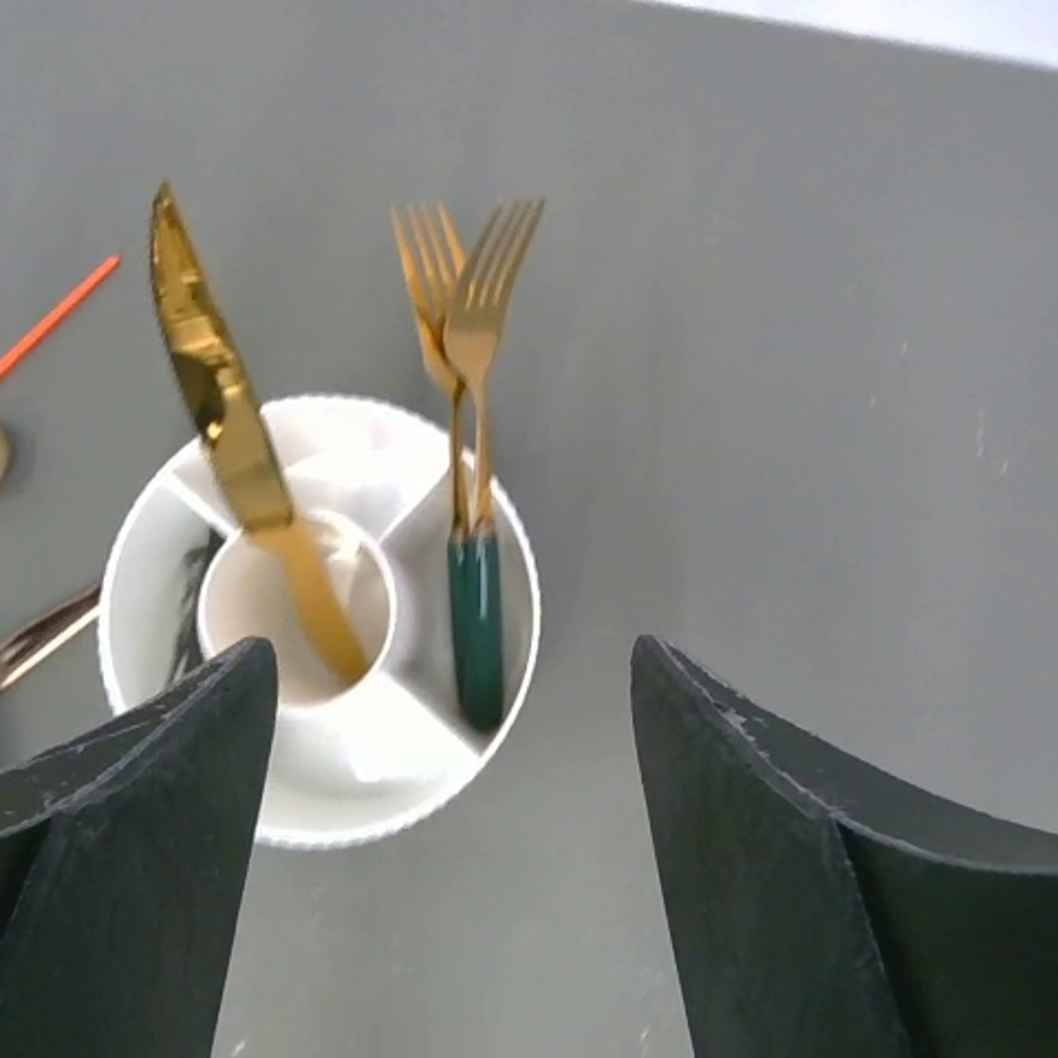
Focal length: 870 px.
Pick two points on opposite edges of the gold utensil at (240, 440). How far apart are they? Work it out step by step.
Physical span ≈ 1.7 cm
Opposite edges: (208, 454), (265, 430)
Span in the image = sqrt((265 - 208)^2 + (454 - 430)^2) = 62 px
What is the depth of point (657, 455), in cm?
38.4
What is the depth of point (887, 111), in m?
0.399
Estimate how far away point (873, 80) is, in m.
0.402
